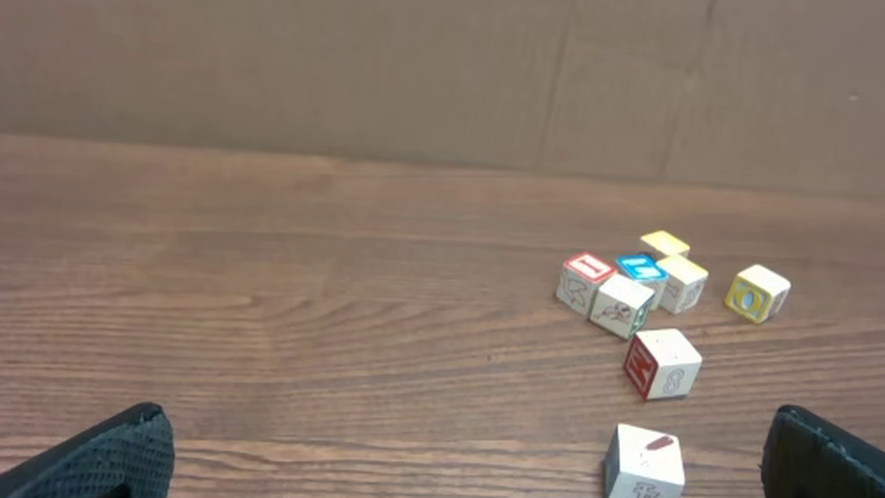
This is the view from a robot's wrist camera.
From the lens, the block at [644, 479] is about 10.4 inches away.
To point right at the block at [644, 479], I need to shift 3.4 inches right and 5.7 inches down.
